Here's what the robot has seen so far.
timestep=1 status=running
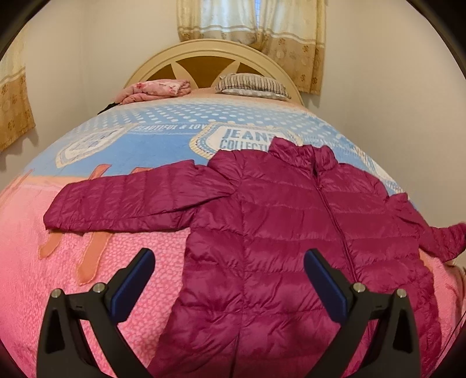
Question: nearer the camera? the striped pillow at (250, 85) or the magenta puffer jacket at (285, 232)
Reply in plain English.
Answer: Closer: the magenta puffer jacket

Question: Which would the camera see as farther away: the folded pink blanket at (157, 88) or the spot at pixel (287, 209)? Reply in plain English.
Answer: The folded pink blanket at (157, 88) is the farther one.

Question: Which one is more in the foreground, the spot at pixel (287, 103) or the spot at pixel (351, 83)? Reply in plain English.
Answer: The closer one is the spot at pixel (287, 103).

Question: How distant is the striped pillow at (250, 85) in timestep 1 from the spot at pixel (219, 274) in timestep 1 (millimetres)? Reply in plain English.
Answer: Somewhere around 1381 millimeters.

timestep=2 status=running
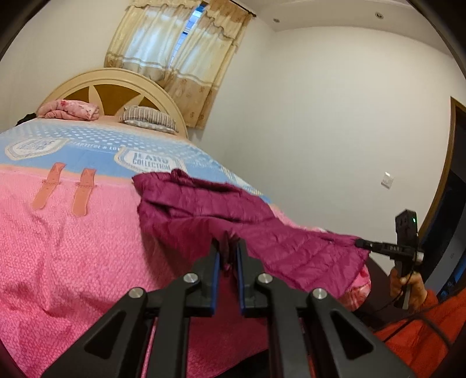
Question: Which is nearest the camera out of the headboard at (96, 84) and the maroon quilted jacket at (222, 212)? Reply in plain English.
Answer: Going with the maroon quilted jacket.

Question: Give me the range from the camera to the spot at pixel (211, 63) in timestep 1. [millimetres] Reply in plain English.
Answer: 1245 millimeters from the camera.

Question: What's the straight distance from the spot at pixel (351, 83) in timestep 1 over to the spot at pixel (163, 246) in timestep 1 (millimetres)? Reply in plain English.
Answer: The distance is about 2160 millimeters.

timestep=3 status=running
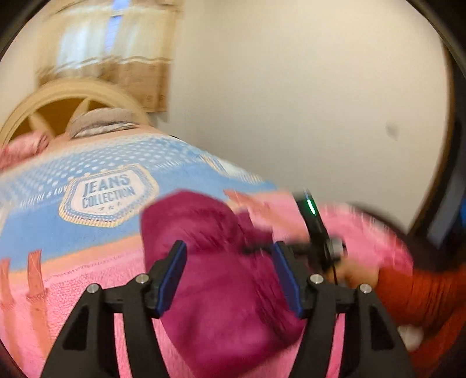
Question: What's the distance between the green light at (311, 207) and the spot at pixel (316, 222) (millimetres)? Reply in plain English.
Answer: Just about 26 millimeters.

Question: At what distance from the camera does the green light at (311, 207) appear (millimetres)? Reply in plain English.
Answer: 262 millimeters or so.

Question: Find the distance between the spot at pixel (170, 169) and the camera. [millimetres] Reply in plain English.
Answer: Maybe 686 millimeters.

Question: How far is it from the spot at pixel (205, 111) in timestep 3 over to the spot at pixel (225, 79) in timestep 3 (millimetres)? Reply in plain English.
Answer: 464 millimeters

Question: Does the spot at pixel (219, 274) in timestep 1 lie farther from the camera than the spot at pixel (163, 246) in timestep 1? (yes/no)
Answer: No

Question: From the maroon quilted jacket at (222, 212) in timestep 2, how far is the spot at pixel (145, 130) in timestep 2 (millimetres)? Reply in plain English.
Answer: 1280 millimeters or so.

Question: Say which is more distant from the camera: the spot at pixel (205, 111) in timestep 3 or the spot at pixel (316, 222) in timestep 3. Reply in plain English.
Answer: Probably the spot at pixel (205, 111) in timestep 3.

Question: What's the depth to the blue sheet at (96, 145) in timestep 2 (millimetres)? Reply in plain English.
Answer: Around 602 millimeters.

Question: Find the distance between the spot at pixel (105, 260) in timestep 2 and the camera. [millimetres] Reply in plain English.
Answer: Around 213 millimeters.

